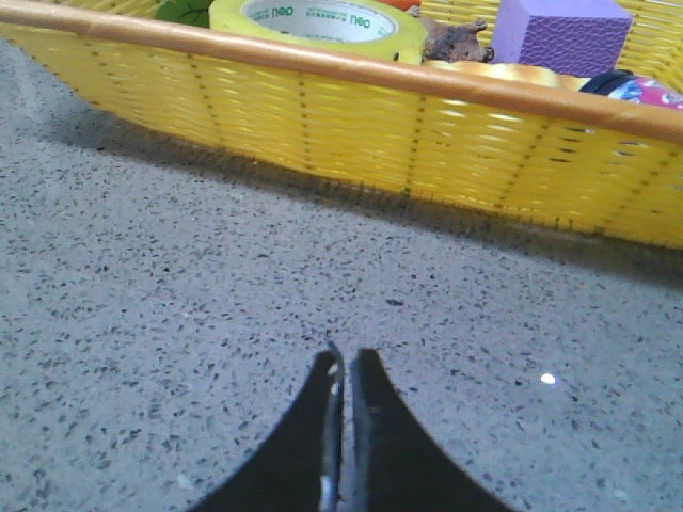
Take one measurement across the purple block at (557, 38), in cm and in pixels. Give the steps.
Real span ≈ 8.0 cm
Opposite edges: (493, 38), (625, 38)
Span in the image = 625 - 493 = 132 px
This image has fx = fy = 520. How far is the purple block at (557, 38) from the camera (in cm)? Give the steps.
Depth = focal length × real span / span in the image = 520 × 8.0 / 132 = 31.5 cm
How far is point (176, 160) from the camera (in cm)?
25.1
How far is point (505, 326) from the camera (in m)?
0.185
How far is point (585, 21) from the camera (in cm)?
30.0
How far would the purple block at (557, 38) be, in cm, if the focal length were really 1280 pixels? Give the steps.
Depth = focal length × real span / span in the image = 1280 × 8.0 / 132 = 77.6 cm
